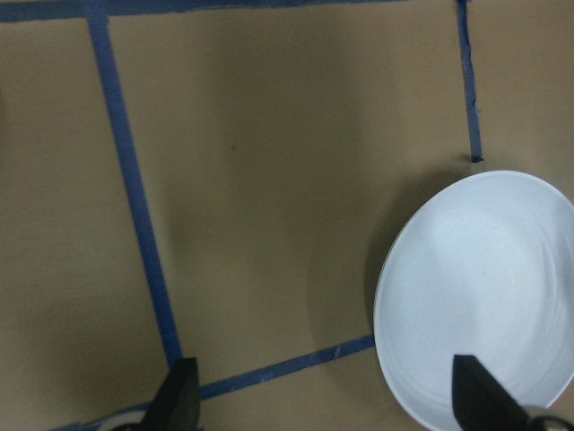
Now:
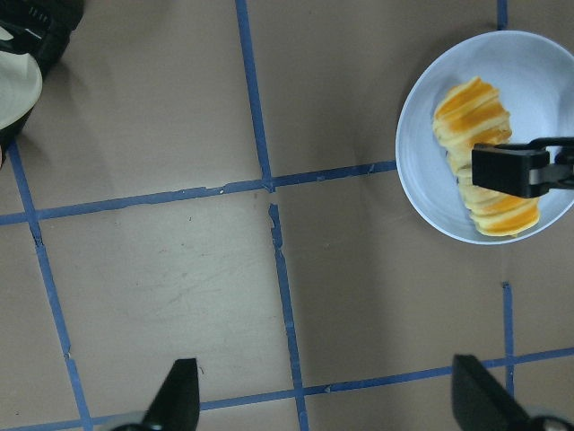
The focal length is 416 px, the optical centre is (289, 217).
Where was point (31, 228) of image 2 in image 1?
out of view
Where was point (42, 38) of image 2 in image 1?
out of view
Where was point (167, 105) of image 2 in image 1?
[6, 296]
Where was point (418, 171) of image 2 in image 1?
[401, 344]
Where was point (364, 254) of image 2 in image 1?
out of view
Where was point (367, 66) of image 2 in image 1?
[324, 211]
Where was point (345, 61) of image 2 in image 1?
[295, 206]
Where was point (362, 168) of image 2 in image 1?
[327, 348]
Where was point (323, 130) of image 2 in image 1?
[269, 304]
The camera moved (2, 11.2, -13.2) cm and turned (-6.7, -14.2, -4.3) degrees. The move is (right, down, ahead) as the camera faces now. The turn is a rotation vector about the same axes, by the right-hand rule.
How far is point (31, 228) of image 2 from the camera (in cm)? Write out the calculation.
Same point in image 1: out of view, so can't triangulate
Estimated depth ≈ 41.7 cm
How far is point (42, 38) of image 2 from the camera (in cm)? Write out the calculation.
Same point in image 1: out of view, so can't triangulate
Estimated depth ≈ 35.2 cm
